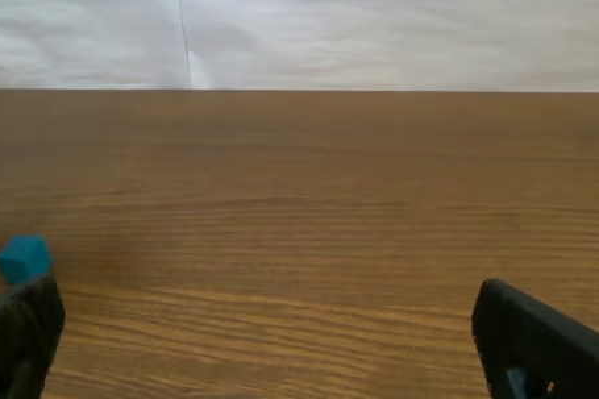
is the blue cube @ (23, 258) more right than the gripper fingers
no
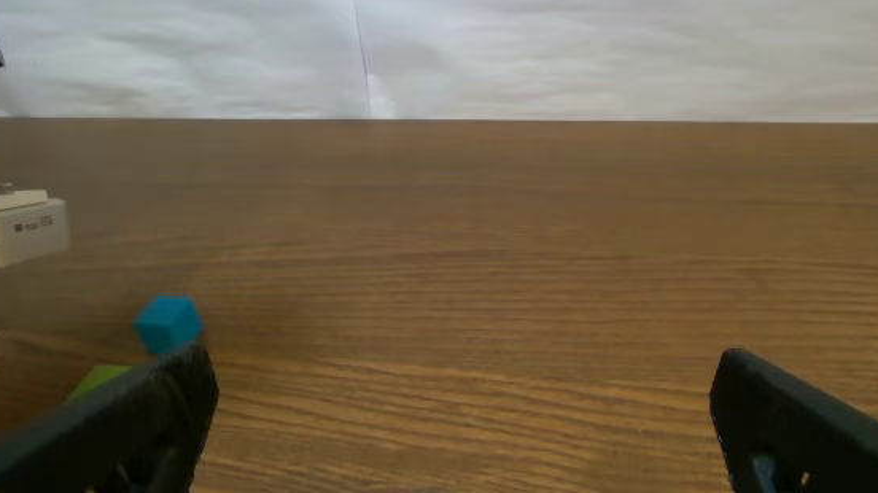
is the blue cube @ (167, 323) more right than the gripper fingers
no
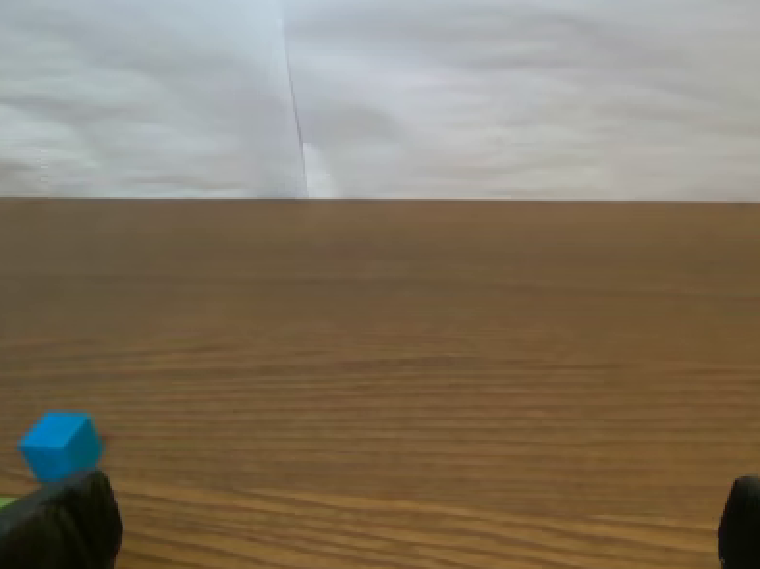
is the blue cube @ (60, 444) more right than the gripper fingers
no
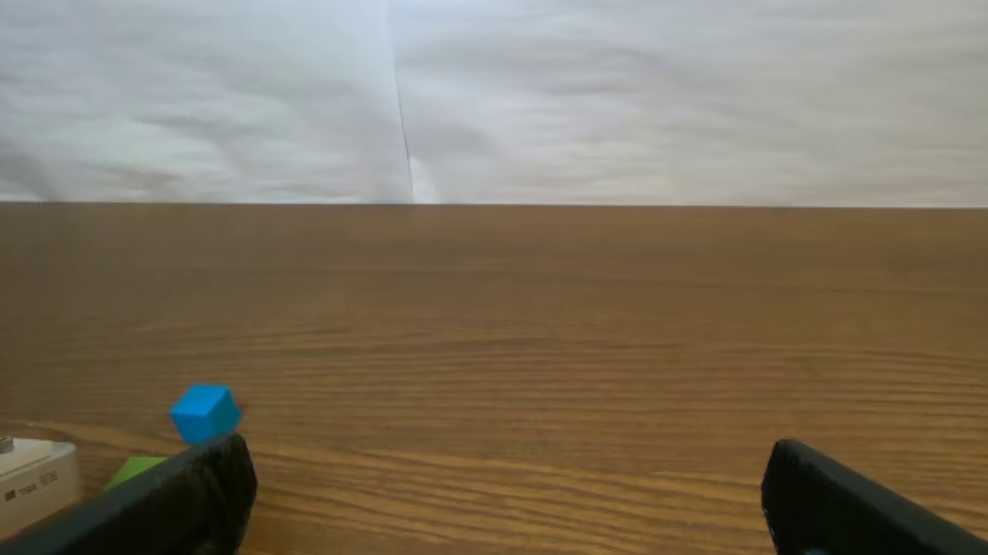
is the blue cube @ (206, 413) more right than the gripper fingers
no
